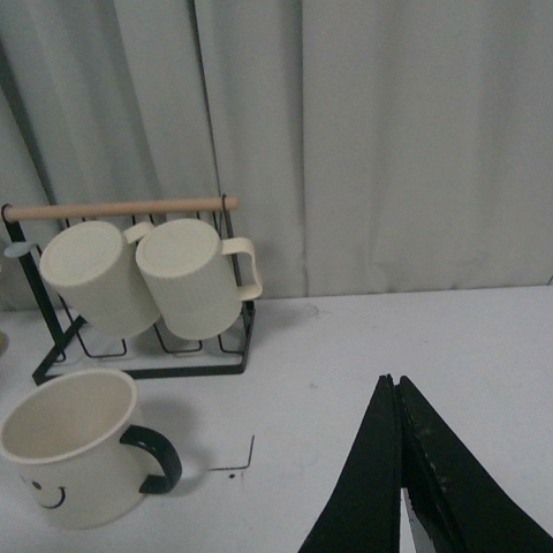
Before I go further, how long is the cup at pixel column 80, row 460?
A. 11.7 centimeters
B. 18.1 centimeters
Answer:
A.
